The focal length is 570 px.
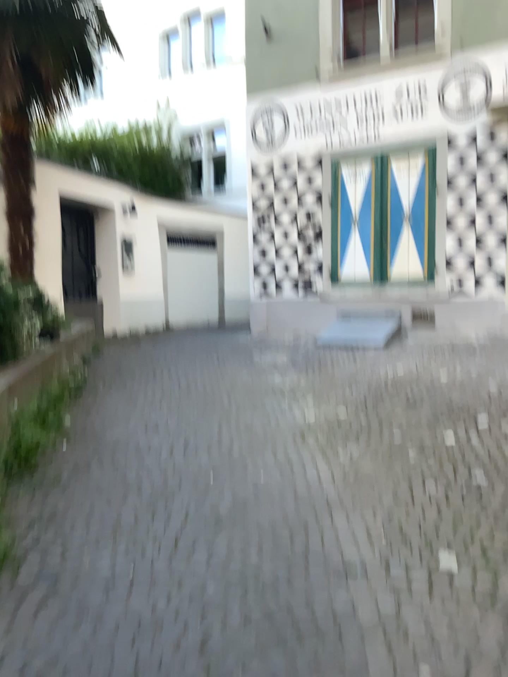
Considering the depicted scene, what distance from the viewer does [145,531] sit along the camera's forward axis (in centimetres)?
251

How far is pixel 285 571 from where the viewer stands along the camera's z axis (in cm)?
225

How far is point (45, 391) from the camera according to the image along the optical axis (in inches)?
165

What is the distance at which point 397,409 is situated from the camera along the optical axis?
4438mm

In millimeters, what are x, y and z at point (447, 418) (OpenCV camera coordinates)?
(1413, 631, 4121)

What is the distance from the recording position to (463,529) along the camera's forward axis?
253 centimetres

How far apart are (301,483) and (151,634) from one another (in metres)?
1.38

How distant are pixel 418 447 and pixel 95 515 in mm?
2016

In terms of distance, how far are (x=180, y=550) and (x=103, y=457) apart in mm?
1182

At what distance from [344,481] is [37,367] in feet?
8.22

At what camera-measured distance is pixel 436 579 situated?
218cm

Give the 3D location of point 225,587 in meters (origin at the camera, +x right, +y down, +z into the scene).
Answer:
(-0.11, 0.96, 2.13)

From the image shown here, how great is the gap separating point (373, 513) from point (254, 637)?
106 cm

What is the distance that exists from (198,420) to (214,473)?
1.05 meters

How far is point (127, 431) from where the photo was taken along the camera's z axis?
12.9 feet

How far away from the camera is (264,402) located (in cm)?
482

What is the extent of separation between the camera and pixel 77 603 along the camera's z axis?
2016 millimetres

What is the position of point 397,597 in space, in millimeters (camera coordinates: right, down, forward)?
(529, 980, 2082)
